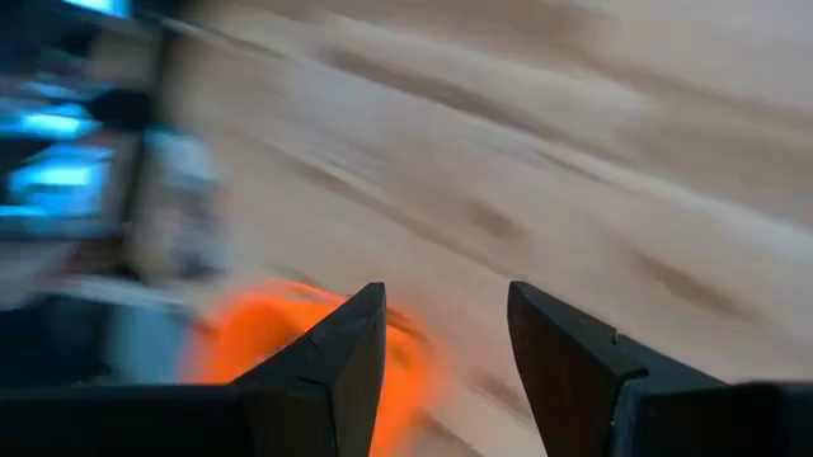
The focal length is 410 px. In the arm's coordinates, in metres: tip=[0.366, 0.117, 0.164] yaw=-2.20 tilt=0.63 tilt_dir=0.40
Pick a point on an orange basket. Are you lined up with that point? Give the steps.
Orange basket: pixel (241, 328)
Spot straight below the gripper: (582, 246)
Error right in the image ≈ -0.210 m
Error up in the image ≈ -0.064 m
Image right, in the arm's axes = (cos(yaw), sin(yaw)) = (cos(-2.20), sin(-2.20)) = (-0.589, -0.808)
Image up, in the arm's axes = (-sin(yaw), cos(yaw)) = (0.808, -0.589)
Move = error right × image right + error up × image up = -0.210 × (-0.589, -0.808) + (-0.064) × (0.808, -0.589) = (0.072, 0.207) m
New position = tip + move = (0.366, 0.117) + (0.072, 0.207) = (0.438, 0.324) m
Length of the move = √(0.072² + 0.207²) = 0.219 m
Lined up (within 0.02 m)? 0.219 ≥ 0.02, so no
